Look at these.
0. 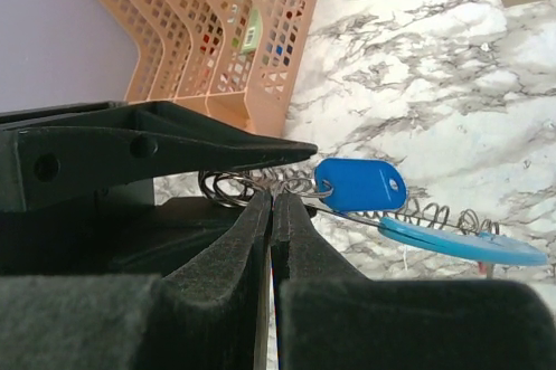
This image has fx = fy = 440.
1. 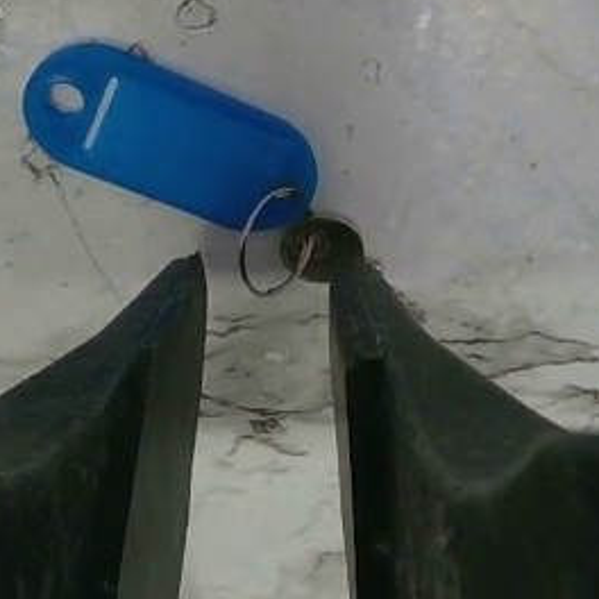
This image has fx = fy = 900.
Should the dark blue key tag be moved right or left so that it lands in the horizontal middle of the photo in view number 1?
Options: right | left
right
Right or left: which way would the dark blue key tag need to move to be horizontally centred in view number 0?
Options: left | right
left
